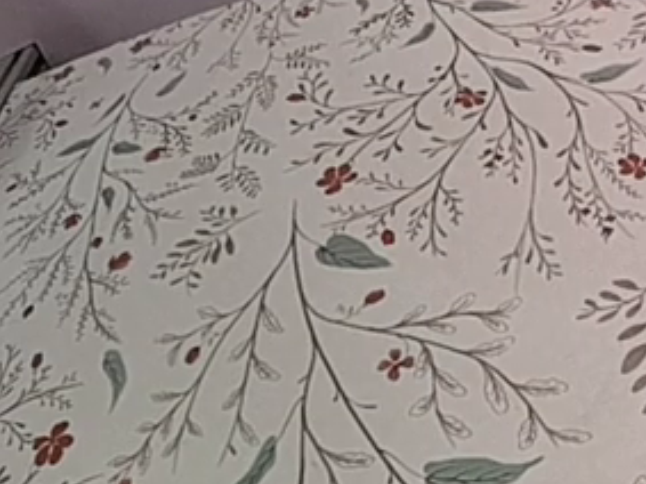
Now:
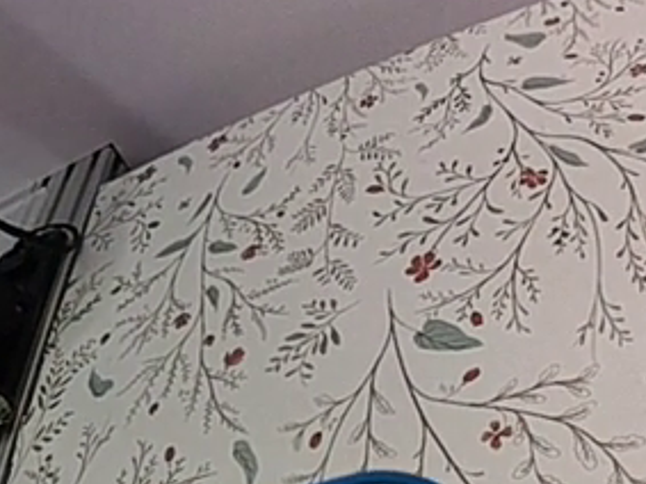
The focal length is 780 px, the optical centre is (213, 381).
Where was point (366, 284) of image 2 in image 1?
[271, 193]
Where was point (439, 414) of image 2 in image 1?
[333, 336]
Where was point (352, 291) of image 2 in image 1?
[255, 199]
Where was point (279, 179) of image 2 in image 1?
[197, 83]
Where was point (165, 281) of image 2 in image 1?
[62, 181]
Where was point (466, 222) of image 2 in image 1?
[390, 137]
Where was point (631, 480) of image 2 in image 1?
[546, 430]
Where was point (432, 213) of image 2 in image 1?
[354, 125]
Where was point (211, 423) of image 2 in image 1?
[84, 330]
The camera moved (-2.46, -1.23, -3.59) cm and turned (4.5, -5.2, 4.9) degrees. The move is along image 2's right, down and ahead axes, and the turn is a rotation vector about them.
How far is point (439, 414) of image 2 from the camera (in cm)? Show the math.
Same point in image 1: (333, 336)
Lens distortion: too large to triangulate
Depth by eye ≈ 30.4 cm
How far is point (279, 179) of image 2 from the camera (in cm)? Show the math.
Same point in image 1: (197, 83)
Lens distortion: too large to triangulate
Depth by eye ≈ 48.2 cm
